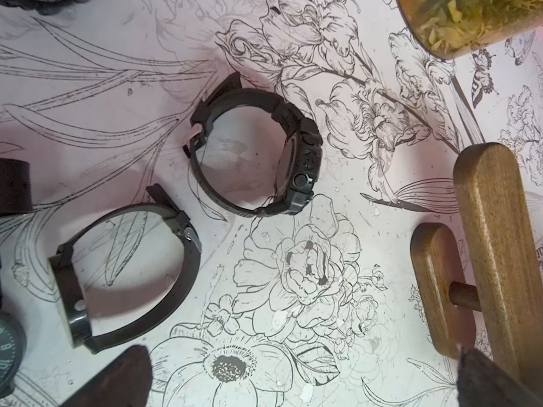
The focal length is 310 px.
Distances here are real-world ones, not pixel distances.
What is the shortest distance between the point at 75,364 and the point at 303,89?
21.3cm

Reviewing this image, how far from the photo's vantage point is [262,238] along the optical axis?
0.728ft

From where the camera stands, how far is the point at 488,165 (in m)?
0.203

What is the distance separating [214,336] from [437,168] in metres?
0.259

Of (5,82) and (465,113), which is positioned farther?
(465,113)

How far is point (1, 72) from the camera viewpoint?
0.164 meters

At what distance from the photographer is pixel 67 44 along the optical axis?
17.6 cm

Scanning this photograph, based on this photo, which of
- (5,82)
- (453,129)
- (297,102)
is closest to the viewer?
(5,82)

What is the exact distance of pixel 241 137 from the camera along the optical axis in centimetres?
21.7

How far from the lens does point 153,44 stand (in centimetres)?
19.4

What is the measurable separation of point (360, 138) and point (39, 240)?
22.4 cm

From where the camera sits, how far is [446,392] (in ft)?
1.001

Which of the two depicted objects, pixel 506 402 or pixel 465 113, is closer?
pixel 506 402

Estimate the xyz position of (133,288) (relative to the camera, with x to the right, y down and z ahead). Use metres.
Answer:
(-0.075, 0.044, 0.187)

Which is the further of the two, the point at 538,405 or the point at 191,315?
the point at 191,315

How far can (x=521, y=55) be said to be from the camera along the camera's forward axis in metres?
0.409

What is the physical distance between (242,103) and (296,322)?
14.8 centimetres

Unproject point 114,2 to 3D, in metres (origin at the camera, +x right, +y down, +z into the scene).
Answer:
(-0.088, -0.109, 0.186)

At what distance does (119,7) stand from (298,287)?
20.2 centimetres

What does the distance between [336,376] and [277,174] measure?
15.5cm

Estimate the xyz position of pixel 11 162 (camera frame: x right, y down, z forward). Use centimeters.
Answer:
(-10.5, -1.6, 14.0)

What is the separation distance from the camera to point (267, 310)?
8.75 inches

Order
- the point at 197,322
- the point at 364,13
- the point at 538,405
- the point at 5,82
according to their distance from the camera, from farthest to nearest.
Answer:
the point at 364,13 > the point at 197,322 > the point at 5,82 > the point at 538,405
